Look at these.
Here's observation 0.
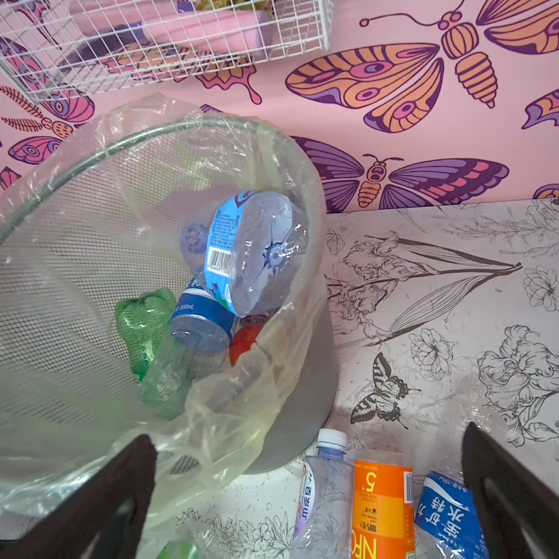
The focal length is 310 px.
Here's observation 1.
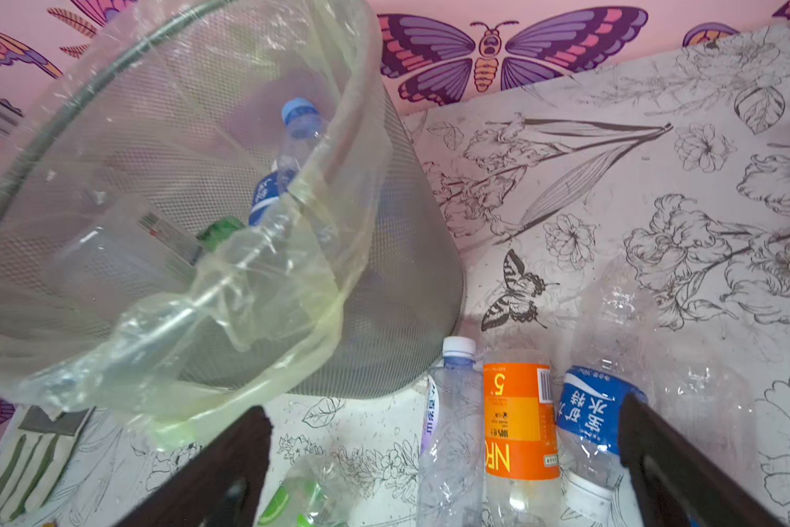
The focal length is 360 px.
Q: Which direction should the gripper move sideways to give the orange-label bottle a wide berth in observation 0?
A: left
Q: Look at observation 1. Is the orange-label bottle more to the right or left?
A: right
